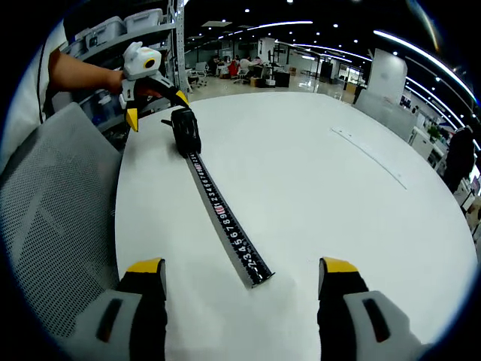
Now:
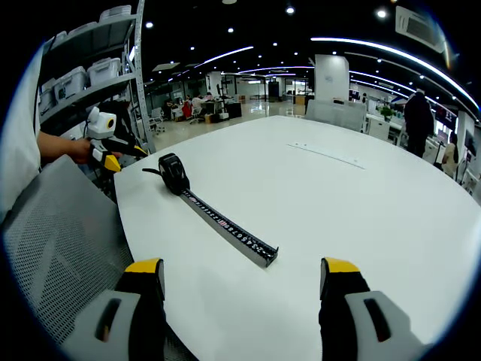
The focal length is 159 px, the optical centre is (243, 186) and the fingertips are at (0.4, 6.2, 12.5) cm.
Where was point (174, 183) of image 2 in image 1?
[183, 143]
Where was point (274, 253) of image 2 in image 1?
[267, 277]
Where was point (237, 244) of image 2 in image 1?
[226, 245]
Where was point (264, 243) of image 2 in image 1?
[260, 258]
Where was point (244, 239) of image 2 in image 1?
[238, 242]
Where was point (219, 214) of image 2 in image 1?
[220, 196]
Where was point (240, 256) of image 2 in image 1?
[226, 262]
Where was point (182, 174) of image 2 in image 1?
[194, 134]
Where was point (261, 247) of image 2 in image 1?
[255, 262]
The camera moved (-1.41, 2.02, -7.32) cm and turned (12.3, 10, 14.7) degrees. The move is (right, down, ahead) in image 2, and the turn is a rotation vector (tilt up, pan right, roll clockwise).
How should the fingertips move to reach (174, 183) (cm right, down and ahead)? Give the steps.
Match in image 1: (183, 143)
Lens distortion: small
Without the rotation = (183, 143) rotated by (-12.3, -10, -14.7) degrees = (146, 197)
Parallax in x = 146 − 174 = -28 px
Pixels from centre = 146 − 243 = -97 px
Depth = (focal length × move right − pixels from centre × move ahead) ÷ parallax = (159 × (-1.41) − (-97) × (-7.32)) ÷ (-28) = (-224.19 − 710.04) ÷ (-28) = -934.23 ÷ (-28) = 33.4 cm
Right of the camera ≈ -15.4 cm
Down from the camera ≈ -0.7 cm
From the fingertips = (right, down, depth) − fingertips = (-15.4, -0.7, 33.4) − (0.4, 6.2, 12.5) = (-15.8, -6.9, 20.9) cm
Between the fingers? no
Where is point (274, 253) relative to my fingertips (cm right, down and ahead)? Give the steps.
Match in image 1: (267, 277)
Lens distortion: large, but it mostly cancels out here
Without the rotation = (267, 277) rotated by (-12.3, -10, -14.7) degrees = (271, 319)
Parallax in y = 319 − 253 = 66 px
Pixels from centre = 319 − 186 = 133 px
Depth = (focal length × move down − pixels from centre × move ahead) ÷ parallax = (159 × 2.02 − 133 × (-7.32)) ÷ 66 = (321.18 − (-973.56)) ÷ 66 = 1294.74 ÷ 66 = 19.6 cm
Right of the camera ≈ 4.2 cm
Down from the camera ≈ 9.1 cm
From the fingertips = (right, down, depth) − fingertips = (4.2, 9.1, 19.6) − (0.4, 6.2, 12.5) = (3.8, 2.9, 7.1) cm
Between the fingers? no
